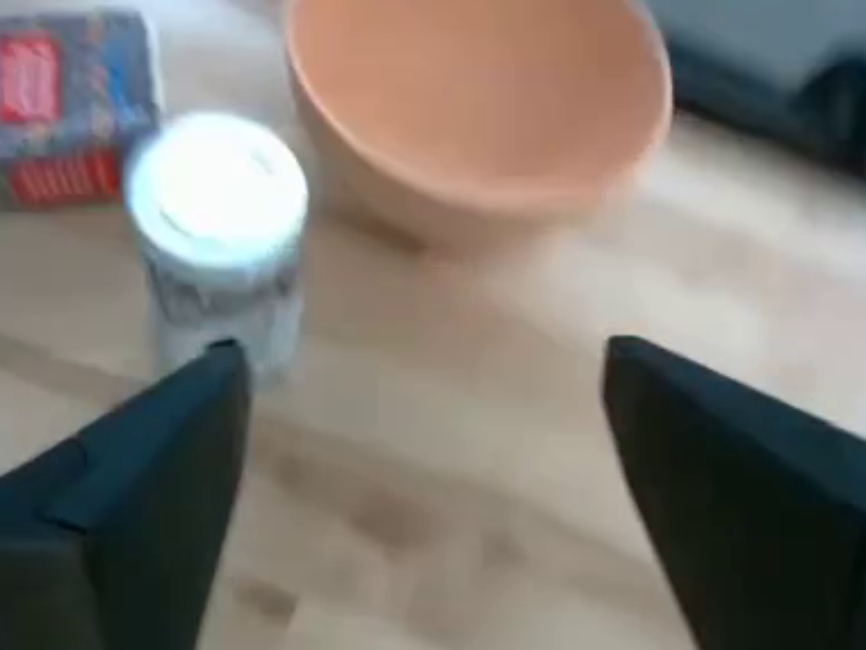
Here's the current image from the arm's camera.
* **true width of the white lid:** 45mm.
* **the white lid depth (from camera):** 190mm.
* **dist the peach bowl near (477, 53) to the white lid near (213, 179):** 184mm.
